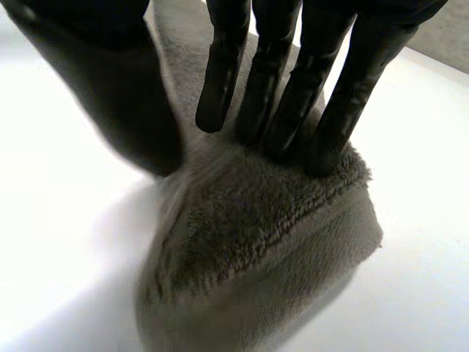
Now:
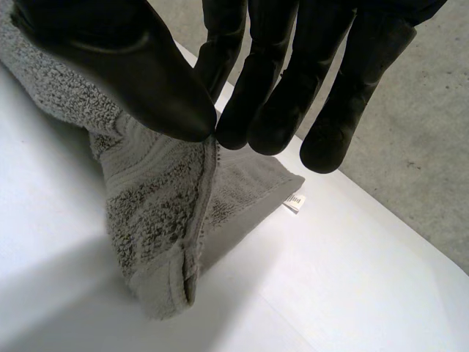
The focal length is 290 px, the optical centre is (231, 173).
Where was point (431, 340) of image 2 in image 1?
out of view
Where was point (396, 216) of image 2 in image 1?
out of view
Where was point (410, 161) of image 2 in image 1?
out of view
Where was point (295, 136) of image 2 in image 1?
[452, 68]
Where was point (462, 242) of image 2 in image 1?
out of view
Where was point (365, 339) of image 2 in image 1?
out of view
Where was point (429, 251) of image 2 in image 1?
out of view
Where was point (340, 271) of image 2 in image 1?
out of view
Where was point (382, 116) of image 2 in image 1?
out of view
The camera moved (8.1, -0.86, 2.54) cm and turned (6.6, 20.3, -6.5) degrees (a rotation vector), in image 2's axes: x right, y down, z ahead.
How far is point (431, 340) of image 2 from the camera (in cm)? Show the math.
In image 1: out of view, so can't triangulate
Depth by eye: about 29.1 cm
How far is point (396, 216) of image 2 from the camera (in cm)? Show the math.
In image 1: out of view, so can't triangulate
Depth by eye: about 63.5 cm
